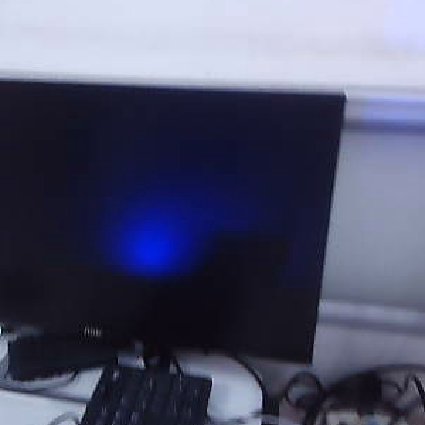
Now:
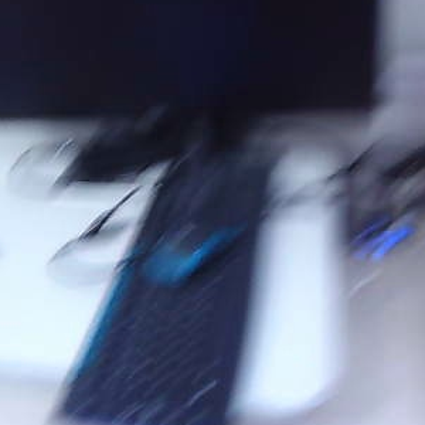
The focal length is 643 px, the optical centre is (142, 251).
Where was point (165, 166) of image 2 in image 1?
[99, 374]
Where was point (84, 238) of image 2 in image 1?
out of view
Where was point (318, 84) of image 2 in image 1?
[251, 334]
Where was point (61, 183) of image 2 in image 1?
out of view
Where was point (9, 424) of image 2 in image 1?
out of view
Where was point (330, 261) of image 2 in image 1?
out of view
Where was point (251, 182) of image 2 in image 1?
[182, 414]
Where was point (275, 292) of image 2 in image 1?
out of view
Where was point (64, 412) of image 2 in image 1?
out of view
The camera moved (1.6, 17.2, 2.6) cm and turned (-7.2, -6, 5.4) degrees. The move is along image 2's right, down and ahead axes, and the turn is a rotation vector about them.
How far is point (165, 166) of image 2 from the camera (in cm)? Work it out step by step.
In image 1: (99, 374)
Lens distortion: small
With the camera's turn undone = (99, 374) rotated by (7.2, 6, -5.4) degrees = (174, 292)
Parallax in y = 292 - 166 = 126 px
Pixels from centre = 292 - 251 = 41 px
Depth = (focal length * move down - pixels from centre * move ahead) / parallax = (643 * 17.2 - 41 * 2.6) / 126 = (11059.6 - 106.6) / 126 = 10953 / 126 = 86.9 cm
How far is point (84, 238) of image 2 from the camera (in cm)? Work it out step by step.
In image 1: out of view, so can't triangulate
Depth by eye ~ 76.8 cm
